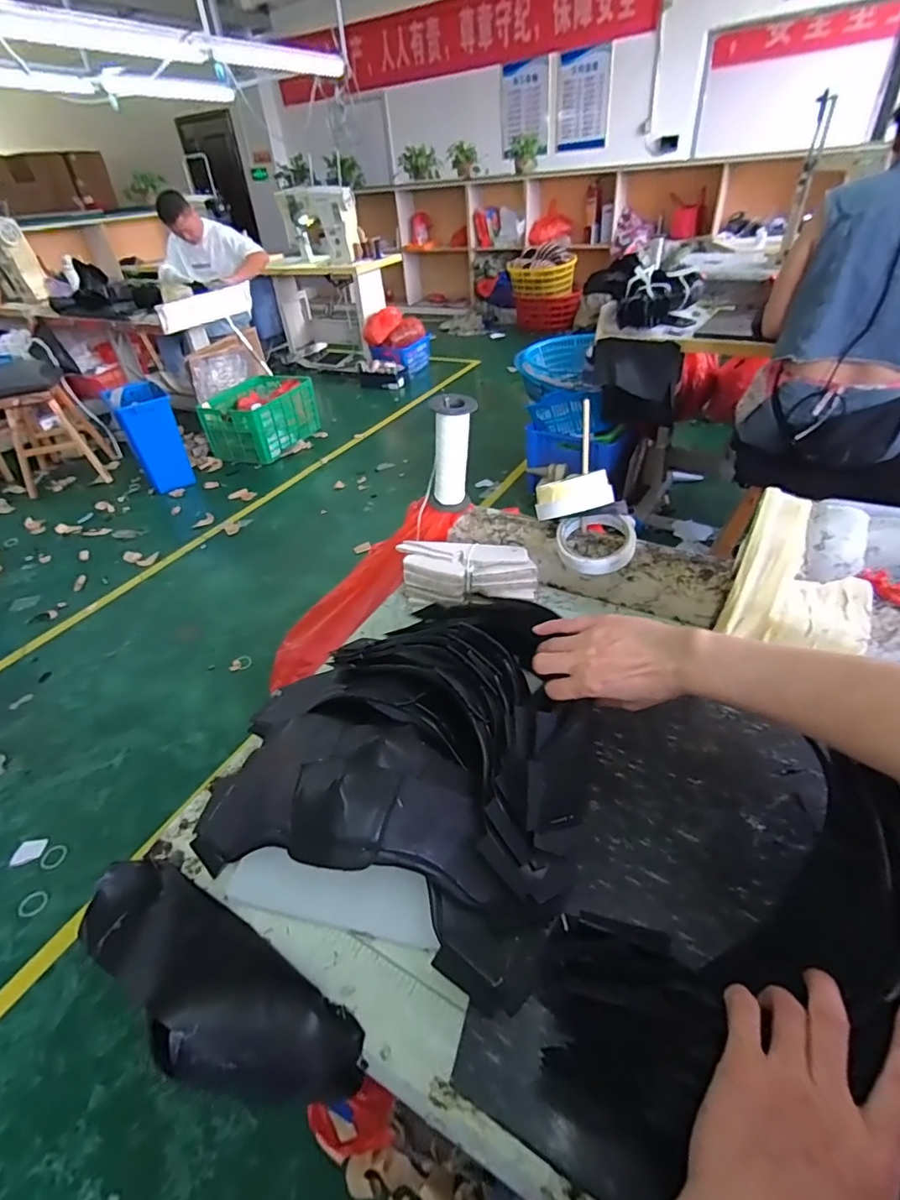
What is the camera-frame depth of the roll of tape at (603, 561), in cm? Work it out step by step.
Opposite edges: (556, 544), (636, 544)
Physical span across the line of sight ≈ 10.0 cm
Span in pixels = 636 - 556 = 80 px
Focal length ≈ 530 px
Depth = focal length * physical span / span in pixels = 530 * 10.0 / 80 = 66.2 cm
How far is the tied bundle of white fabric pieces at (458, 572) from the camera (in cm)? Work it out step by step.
Opposite edges: (402, 572), (537, 572)
Physical span across the line of sight ≈ 17.9 cm
Span in pixels = 537 - 402 = 135 px
Depth = focal length * physical span / span in pixels = 530 * 17.9 / 135 = 70.3 cm
